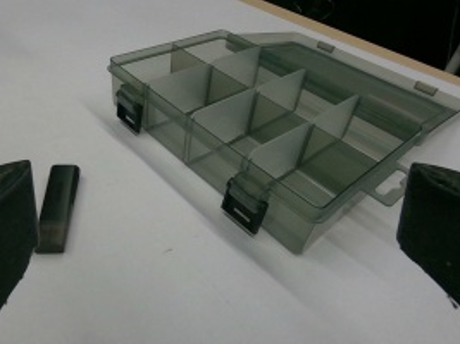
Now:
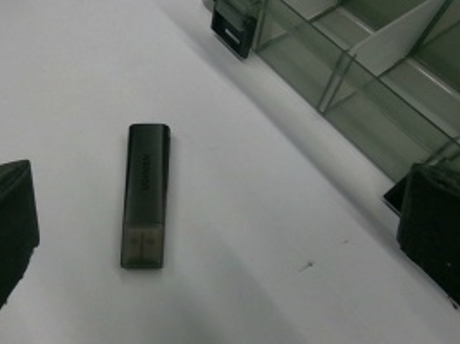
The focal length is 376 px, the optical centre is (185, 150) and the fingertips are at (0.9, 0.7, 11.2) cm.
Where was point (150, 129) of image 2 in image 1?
[65, 167]
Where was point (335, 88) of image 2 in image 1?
[188, 143]
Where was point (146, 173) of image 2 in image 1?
[58, 192]
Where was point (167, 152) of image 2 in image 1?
[76, 183]
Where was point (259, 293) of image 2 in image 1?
[133, 266]
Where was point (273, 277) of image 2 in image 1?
[143, 257]
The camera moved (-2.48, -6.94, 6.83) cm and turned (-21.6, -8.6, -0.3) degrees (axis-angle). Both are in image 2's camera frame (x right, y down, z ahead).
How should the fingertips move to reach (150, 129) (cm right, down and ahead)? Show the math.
In image 1: (65, 167)
Lens distortion: small
With the camera's turn undone = (65, 167) rotated by (21.6, 8.6, 0.3) degrees = (121, 22)
Parallax in y = 22 - 129 = -107 px
Pixels from centre = 22 - 150 = -128 px
Depth = (focal length * move down - pixels from centre * move ahead) / parallax = (376 * (-6.94) - (-128) * 6.83) / (-107) = (-2609.44 - (-874.24)) / (-107) = -1735.2 / (-107) = 16.2 cm
Right of the camera = (x - centre x) * depth / focal length = (150 - 185) * 16.2 / 376 = -1.5 cm
Down from the camera = (y - centre y) * depth / focal length = (129 - 150) * 16.2 / 376 = -0.9 cm
Offset = (right, down, depth) - fingertips = (-1.5, -0.9, 16.2) - (0.9, 0.7, 11.2) = (-2.4, -1.6, 5.0) cm
Between the fingers? no
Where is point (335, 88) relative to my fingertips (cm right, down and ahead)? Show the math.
In image 1: (188, 143)
Lens distortion: small
With the camera's turn undone = (188, 143) rotated by (21.6, 8.6, 0.3) degrees = (249, -8)
Parallax in y = -8 - 88 = -96 px
Pixels from centre = -8 - 150 = -158 px
Depth = (focal length * move down - pixels from centre * move ahead) / parallax = (376 * (-6.94) - (-158) * 6.83) / (-96) = (-2609.44 - (-1079.14)) / (-96) = -1530.3 / (-96) = 15.9 cm
Right of the camera = (x - centre x) * depth / focal length = (335 - 185) * 15.9 / 376 = 6.3 cm
Down from the camera = (y - centre y) * depth / focal length = (88 - 150) * 15.9 / 376 = -2.6 cm
Offset = (right, down, depth) - fingertips = (6.3, -2.6, 15.9) - (0.9, 0.7, 11.2) = (5.4, -3.3, 4.7) cm
Between the fingers? no
